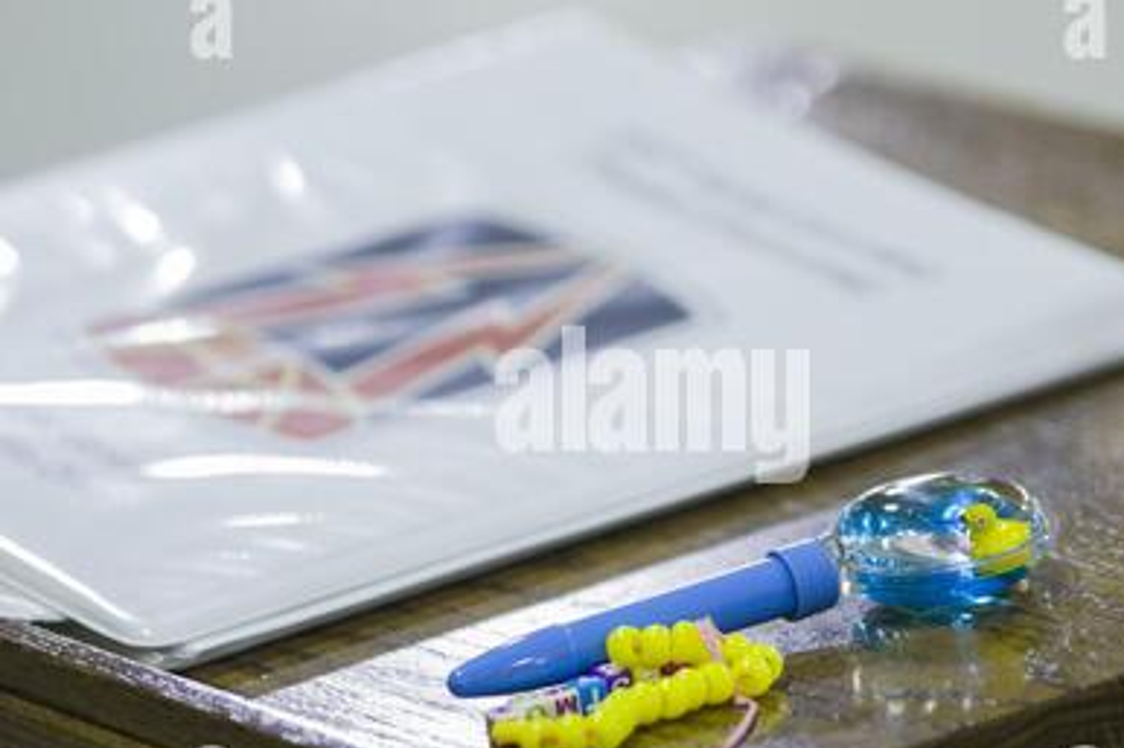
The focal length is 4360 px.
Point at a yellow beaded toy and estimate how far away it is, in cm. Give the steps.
Pixel: (650, 691)
Opposite edges: (499, 746), (773, 647)
Size in pixels = √((773 − 499)² + (746 − 647)²) = 291 px
Physical size ≈ 5.5 cm
Distance = focal length × physical size ÷ size in pixels = 4360 × 5.5 ÷ 291 = 82.4 cm
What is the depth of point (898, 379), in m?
0.97
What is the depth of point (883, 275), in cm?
101.3
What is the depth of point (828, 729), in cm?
81.4
